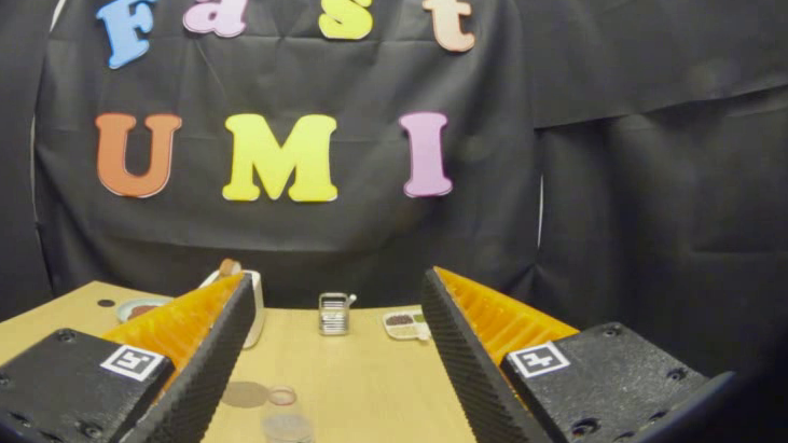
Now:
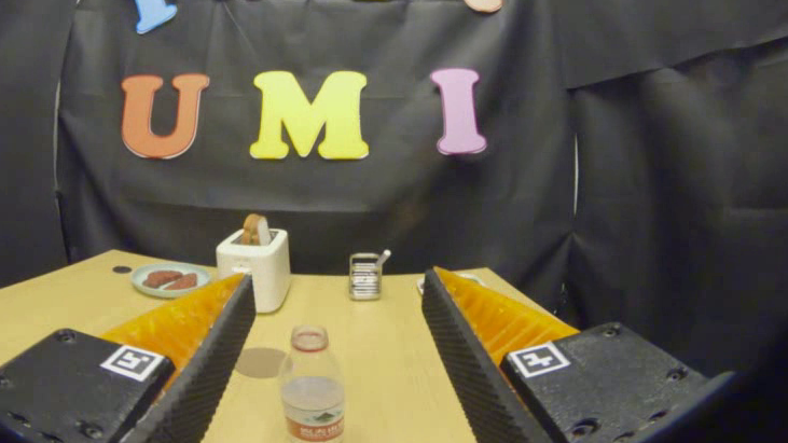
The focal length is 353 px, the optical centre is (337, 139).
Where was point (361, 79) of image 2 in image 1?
[331, 122]
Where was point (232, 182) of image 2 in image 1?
[206, 222]
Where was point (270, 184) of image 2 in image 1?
[242, 224]
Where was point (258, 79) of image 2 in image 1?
[229, 121]
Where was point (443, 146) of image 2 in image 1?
[410, 189]
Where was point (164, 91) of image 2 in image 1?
[137, 130]
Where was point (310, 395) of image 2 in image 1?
[285, 427]
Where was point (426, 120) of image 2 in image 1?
[394, 163]
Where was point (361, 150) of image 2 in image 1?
[330, 193]
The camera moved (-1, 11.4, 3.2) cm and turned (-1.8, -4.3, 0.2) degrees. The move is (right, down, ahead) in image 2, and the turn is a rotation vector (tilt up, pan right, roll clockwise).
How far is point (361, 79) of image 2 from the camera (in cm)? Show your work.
Match in image 1: (331, 122)
Lens distortion: too large to triangulate
Estimated depth ≈ 104.2 cm
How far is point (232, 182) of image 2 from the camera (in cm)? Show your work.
Match in image 1: (206, 222)
Lens distortion: too large to triangulate
Estimated depth ≈ 99.3 cm
